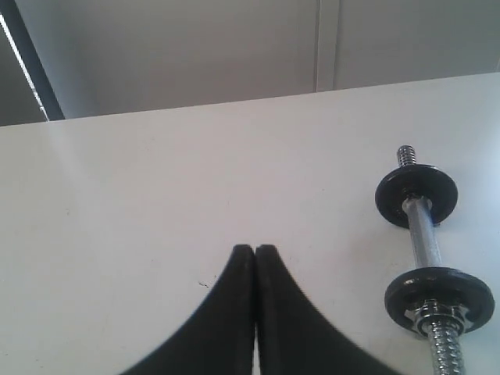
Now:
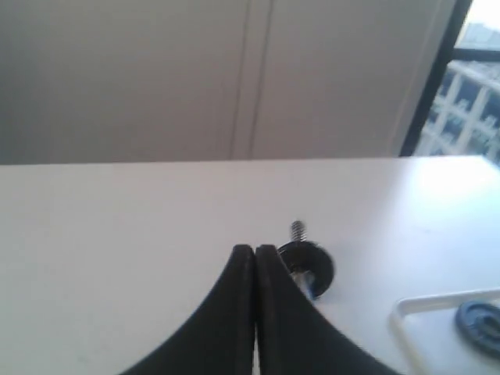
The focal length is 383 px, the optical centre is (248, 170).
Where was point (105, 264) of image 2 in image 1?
[207, 202]
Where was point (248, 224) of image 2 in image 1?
[346, 154]
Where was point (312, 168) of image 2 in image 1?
[413, 88]
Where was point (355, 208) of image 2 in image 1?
[471, 127]
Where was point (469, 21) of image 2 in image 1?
out of view
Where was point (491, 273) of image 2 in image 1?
out of view
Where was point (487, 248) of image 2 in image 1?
out of view
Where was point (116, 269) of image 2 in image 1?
[217, 206]
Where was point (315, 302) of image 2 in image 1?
[433, 230]
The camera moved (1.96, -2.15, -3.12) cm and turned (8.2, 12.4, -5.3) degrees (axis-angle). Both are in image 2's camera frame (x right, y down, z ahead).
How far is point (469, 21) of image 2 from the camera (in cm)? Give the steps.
Same point in image 1: out of view, so can't triangulate
Depth ~ 138.9 cm
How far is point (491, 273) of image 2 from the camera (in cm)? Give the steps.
Same point in image 1: out of view, so can't triangulate
Depth ~ 63.6 cm
